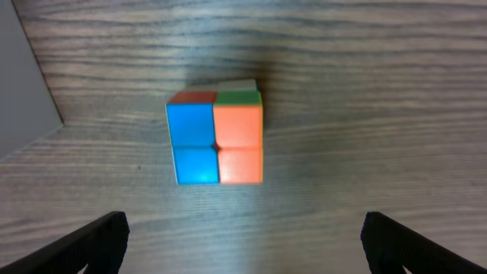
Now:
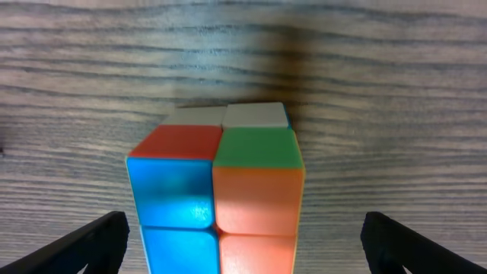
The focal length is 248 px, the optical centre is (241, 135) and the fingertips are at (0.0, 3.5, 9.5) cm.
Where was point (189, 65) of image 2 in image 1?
[194, 56]
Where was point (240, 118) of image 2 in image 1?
[227, 86]
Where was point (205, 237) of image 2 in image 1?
[210, 152]
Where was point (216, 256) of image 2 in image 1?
[216, 164]
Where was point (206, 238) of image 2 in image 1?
[210, 152]
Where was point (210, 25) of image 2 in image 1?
[207, 31]
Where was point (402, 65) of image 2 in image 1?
[327, 53]
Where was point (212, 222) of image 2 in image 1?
[214, 141]
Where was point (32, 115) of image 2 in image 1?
[86, 95]
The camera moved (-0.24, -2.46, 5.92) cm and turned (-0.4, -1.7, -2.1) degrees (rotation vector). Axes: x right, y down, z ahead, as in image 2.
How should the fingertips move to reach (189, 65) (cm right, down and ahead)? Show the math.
Match in image 1: (194, 56)
Lens distortion: small
With the camera's turn undone = (194, 56) rotated by (0.4, 1.7, 2.1) degrees = (204, 53)
Shift in x = 204 - 189 = 15 px
Pixels from centre = 204 - 241 = -37 px
Depth = (focal length * move right - pixels from centre * move ahead) / shift = (248 * (-0.24) - (-37) * 5.92) / 15 = (-59.52 - (-219.04)) / 15 = 159.52 / 15 = 10.6 cm
Right of the camera = (x - centre x) * depth / focal length = (189 - 241) * 10.6 / 248 = -2.2 cm
Down from the camera = (y - centre y) * depth / focal length = (65 - 135) * 10.6 / 248 = -3.0 cm
From the fingertips = (right, down, depth) - fingertips = (-2.2, -3.0, 10.6) - (0.0, 3.5, 9.5) = (-2.2, -6.5, 1.1) cm
Is that point where the fingertips would close? no
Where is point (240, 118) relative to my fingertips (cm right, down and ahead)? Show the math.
Match in image 1: (227, 86)
Lens distortion: small
With the camera's turn undone = (227, 86) rotated by (0.4, 1.7, 2.1) degrees = (236, 84)
Shift in y = 84 - 118 = -34 px
Pixels from centre = 84 - 135 = -51 px
Depth = (focal length * move down - pixels from centre * move ahead) / shift = (248 * (-2.46) - (-51) * 5.92) / (-34) = (-610.08 - (-301.92)) / (-34) = -308.16 / (-34) = 9.1 cm
Right of the camera = (x - centre x) * depth / focal length = (240 - 241) * 9.1 / 248 = 0.0 cm
Down from the camera = (y - centre y) * depth / focal length = (118 - 135) * 9.1 / 248 = -0.6 cm
From the fingertips = (right, down, depth) - fingertips = (0.0, -0.6, 9.1) - (0.0, 3.5, 9.5) = (0.0, -4.1, -0.4) cm
Is that point where the fingertips would close? no
